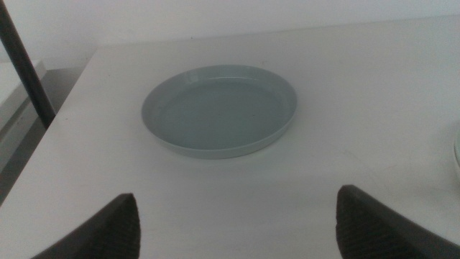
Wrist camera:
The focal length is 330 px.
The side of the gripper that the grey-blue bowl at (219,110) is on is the left.
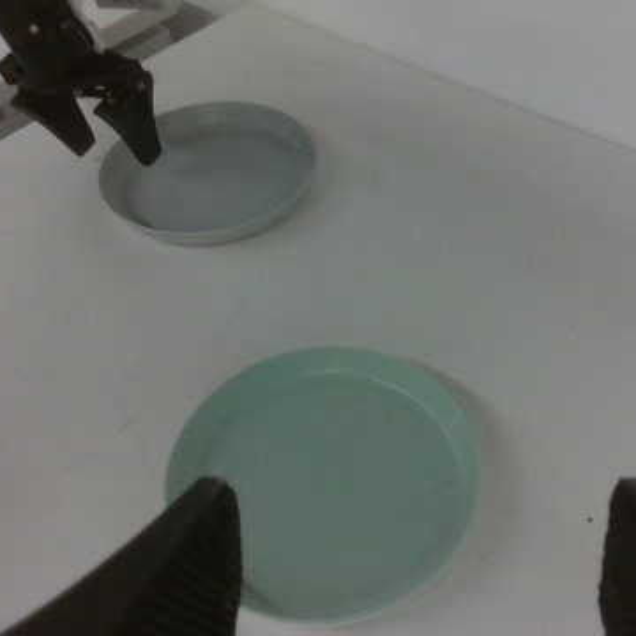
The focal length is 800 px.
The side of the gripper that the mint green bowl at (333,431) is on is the left.
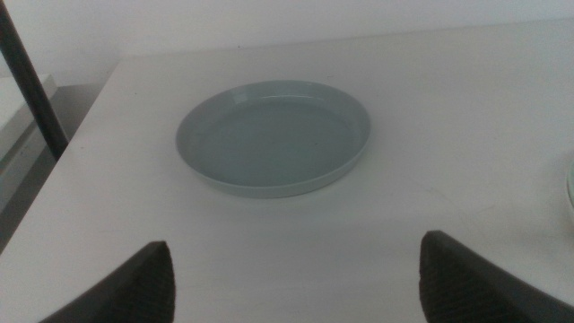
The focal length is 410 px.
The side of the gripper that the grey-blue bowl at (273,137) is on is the left.
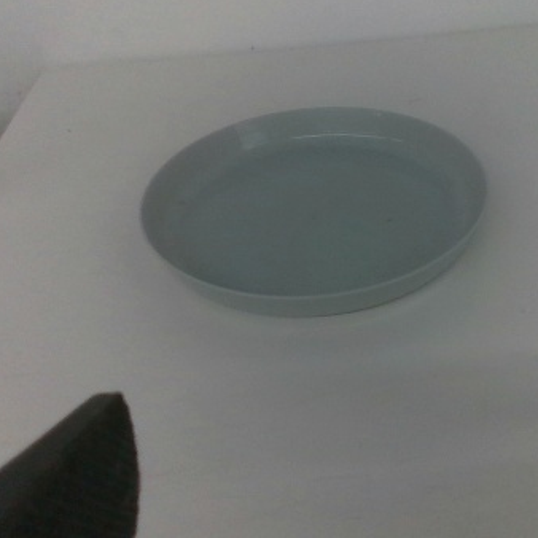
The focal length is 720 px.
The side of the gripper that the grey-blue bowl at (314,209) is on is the left.
